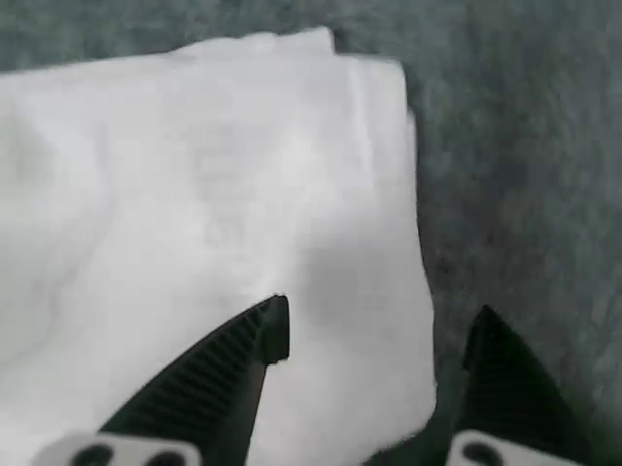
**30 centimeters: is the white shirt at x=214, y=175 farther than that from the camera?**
no

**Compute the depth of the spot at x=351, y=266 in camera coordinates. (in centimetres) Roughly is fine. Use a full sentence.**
Measured from the camera, the spot at x=351, y=266 is 17 centimeters away.

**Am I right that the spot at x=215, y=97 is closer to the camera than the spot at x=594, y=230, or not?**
yes

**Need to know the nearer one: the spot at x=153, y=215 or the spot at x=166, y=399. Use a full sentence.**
Out of the spot at x=153, y=215 and the spot at x=166, y=399, closest to the camera is the spot at x=166, y=399.

